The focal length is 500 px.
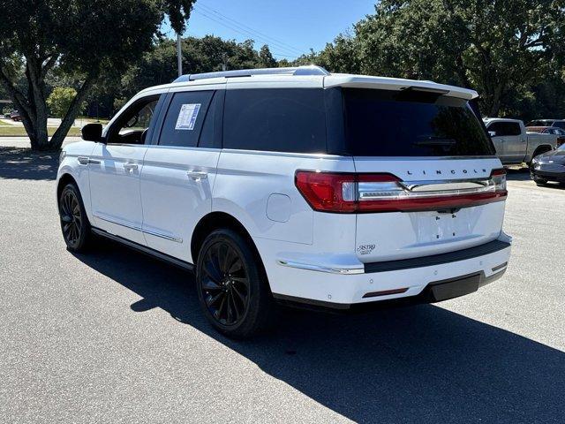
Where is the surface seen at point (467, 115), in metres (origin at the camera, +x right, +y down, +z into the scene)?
(1.49, -0.78, 4.02)

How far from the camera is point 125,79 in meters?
68.8

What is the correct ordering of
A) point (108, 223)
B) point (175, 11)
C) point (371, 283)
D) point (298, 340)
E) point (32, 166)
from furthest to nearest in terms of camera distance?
point (175, 11), point (32, 166), point (108, 223), point (298, 340), point (371, 283)

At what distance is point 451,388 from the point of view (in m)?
3.28

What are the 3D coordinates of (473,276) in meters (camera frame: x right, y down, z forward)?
(1.39, 0.47, 3.61)

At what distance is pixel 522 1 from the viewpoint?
21.8m

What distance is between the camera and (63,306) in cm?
450

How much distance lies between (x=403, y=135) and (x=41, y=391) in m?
2.90

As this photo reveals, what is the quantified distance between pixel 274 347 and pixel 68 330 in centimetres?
167

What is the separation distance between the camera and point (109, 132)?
5.58 meters

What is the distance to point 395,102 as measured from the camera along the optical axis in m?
3.51

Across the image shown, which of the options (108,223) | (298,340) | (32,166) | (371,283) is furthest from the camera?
(32,166)

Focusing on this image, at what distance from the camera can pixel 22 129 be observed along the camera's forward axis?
48.1 meters

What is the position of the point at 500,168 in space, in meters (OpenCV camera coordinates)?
(1.75, -0.35, 3.99)

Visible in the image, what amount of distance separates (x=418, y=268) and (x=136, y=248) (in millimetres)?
2938

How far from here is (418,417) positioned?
115 inches

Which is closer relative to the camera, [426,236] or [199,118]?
[426,236]

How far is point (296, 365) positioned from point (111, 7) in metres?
20.0

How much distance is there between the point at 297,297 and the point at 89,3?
20.0 meters

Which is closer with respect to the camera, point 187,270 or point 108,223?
point 187,270

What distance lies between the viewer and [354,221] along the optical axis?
3.09 m

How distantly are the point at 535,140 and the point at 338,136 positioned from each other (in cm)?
1865

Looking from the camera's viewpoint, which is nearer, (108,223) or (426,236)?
(426,236)
